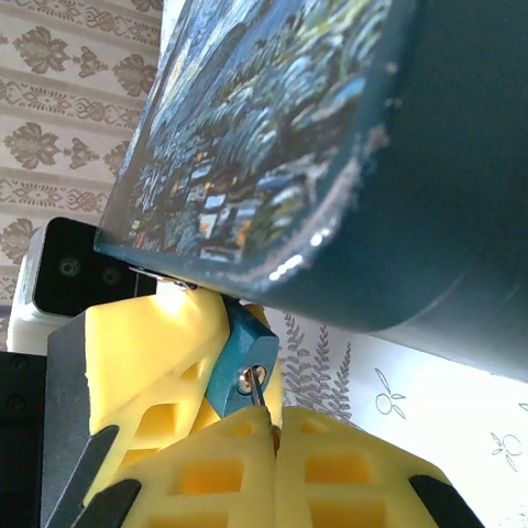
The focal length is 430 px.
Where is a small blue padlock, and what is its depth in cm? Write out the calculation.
Location: (251, 347)
Edge pixels: (220, 356), (272, 366)
Apparent size = √((272 − 220)² + (366 − 356)²) = 53 px
Actual size ≈ 1.3 cm
Distance from the camera = focal length × actual size / apparent size = 430 × 1.3 / 53 = 10.5 cm
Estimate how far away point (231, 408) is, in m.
0.104
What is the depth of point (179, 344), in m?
0.102
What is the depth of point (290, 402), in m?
0.227
